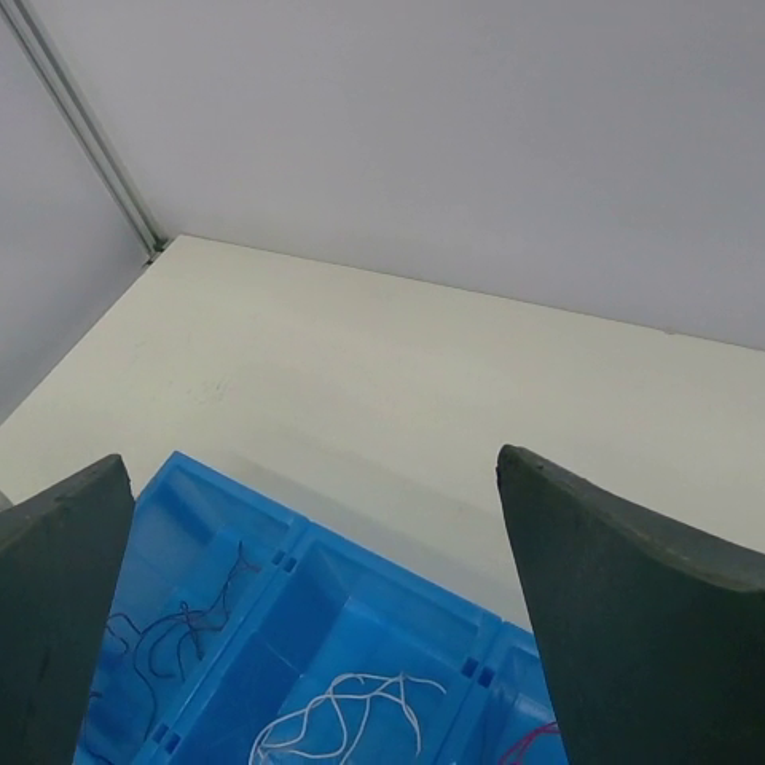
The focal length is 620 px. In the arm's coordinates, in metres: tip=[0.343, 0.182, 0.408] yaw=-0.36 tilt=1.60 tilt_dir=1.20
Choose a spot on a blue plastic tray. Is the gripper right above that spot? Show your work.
Blue plastic tray: pixel (504, 692)
Where the gripper would land: (445, 731)
Offset right in the image ≈ 0.036 m
Offset up in the image ≈ 0.029 m
Image right, in the arm's axes = (cos(yaw), sin(yaw)) = (cos(-0.36), sin(-0.36)) = (0.936, -0.352)
Image up, in the arm's axes = (-sin(yaw), cos(yaw)) = (0.352, 0.936)
Move = offset right × image right + offset up × image up = 0.036 × (0.936, -0.352) + 0.029 × (0.352, 0.936) = (0.044, 0.014) m
New position = tip + move = (0.343, 0.182) + (0.044, 0.014) = (0.387, 0.196) m
Length of the move = √(0.044² + 0.014²) = 0.046 m
Lined up (within 0.02 m)? 0.046 ≥ 0.02, so no
